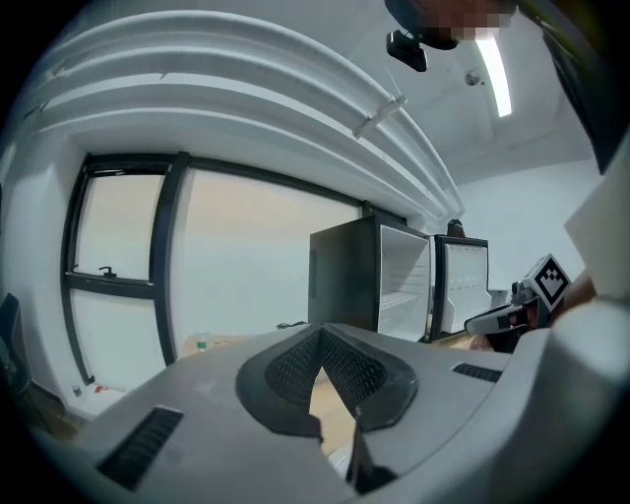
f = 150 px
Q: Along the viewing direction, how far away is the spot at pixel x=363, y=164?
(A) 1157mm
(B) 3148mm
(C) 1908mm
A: A
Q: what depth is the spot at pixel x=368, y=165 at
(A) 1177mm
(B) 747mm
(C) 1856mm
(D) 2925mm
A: A
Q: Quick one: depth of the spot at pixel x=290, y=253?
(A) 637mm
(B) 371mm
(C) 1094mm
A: C
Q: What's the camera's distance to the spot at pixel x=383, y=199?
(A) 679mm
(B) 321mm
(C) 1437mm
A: C
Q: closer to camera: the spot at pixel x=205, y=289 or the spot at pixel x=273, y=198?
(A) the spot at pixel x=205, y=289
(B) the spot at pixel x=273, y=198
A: A
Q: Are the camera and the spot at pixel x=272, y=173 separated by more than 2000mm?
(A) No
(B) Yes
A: A
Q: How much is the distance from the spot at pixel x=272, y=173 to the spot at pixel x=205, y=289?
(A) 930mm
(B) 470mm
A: A
